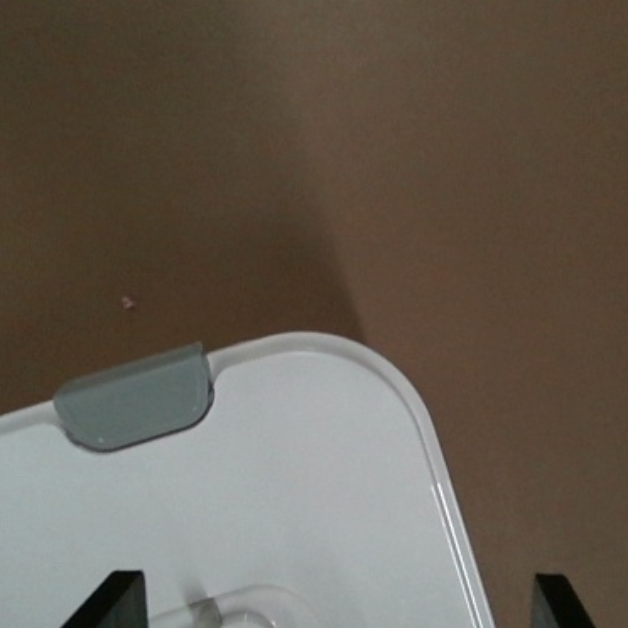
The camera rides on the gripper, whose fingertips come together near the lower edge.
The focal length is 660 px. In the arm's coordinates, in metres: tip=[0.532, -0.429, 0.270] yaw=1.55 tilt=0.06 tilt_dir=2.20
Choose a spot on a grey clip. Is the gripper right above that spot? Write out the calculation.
Grey clip: pixel (159, 395)
Spot straight below the gripper: (343, 492)
Offset right in the image ≈ -0.075 m
Offset up in the image ≈ 0.044 m
Image right, in the arm's axes = (cos(yaw), sin(yaw)) = (cos(1.55), sin(1.55)) = (0.021, 1.000)
Image up, in the arm's axes = (-sin(yaw), cos(yaw)) = (-1.000, 0.021)
Move = offset right * image right + offset up * image up = -0.075 * (0.021, 1.000) + 0.044 * (-1.000, 0.021) = (-0.046, -0.074) m
Target = tip + move = (0.532, -0.429) + (-0.046, -0.074) = (0.486, -0.503) m
Length of the move = sqrt((-0.046)^2 + (-0.074)^2) = 0.087 m
Lined up (within 0.02 m)? 0.087 >= 0.02, so no
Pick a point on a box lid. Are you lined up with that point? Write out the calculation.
Box lid: pixel (294, 532)
Spot straight below the gripper: (343, 492)
Offset right in the image ≈ -0.022 m
Offset up in the image ≈ -0.017 m
Image right, in the arm's axes = (cos(yaw), sin(yaw)) = (cos(1.55), sin(1.55)) = (0.021, 1.000)
Image up, in the arm's axes = (-sin(yaw), cos(yaw)) = (-1.000, 0.021)
Move = offset right * image right + offset up * image up = -0.022 * (0.021, 1.000) + (-0.017) * (-1.000, 0.021) = (0.017, -0.022) m
Target = tip + move = (0.532, -0.429) + (0.017, -0.022) = (0.549, -0.451) m
Length of the move = sqrt(0.017^2 + (-0.022)^2) = 0.028 m
Lined up (within 0.02 m)? 0.028 >= 0.02, so no
